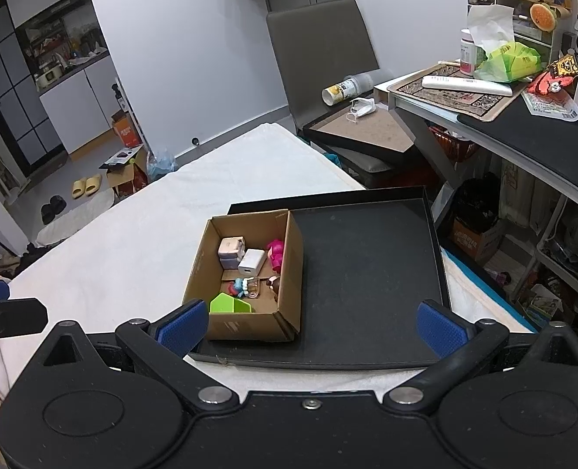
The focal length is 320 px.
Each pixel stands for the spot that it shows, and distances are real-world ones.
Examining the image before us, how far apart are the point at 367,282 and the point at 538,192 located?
1.586 ft

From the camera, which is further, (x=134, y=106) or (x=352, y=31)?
(x=134, y=106)

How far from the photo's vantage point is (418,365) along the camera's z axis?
0.395 meters

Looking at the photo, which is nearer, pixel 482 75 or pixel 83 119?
pixel 482 75

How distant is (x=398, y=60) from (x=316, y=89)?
12.43 inches

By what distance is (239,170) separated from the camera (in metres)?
0.833

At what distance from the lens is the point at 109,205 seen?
1684 millimetres

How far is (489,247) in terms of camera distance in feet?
2.946

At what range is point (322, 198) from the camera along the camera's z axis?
636 millimetres

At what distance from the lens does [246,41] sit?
157.7cm

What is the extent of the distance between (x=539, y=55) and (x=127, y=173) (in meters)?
1.811

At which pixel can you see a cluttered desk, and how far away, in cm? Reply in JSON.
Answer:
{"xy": [542, 119], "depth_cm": 36.8}

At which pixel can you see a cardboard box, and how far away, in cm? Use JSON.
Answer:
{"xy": [254, 326], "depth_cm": 43.5}

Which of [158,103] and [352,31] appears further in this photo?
[158,103]

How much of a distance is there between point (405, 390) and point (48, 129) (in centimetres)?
362.1

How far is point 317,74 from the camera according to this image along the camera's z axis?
0.994m

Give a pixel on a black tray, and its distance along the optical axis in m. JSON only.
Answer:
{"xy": [368, 267], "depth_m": 0.534}

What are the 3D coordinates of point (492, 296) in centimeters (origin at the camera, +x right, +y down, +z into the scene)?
(33.4, 10.6, 45.7)

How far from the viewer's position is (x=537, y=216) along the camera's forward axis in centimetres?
61.4

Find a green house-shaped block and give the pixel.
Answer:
[230,305]

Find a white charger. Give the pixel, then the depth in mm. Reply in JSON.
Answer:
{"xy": [252, 261], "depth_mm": 559}

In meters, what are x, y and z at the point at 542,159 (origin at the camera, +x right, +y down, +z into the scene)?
(0.323, -0.095, 0.315)
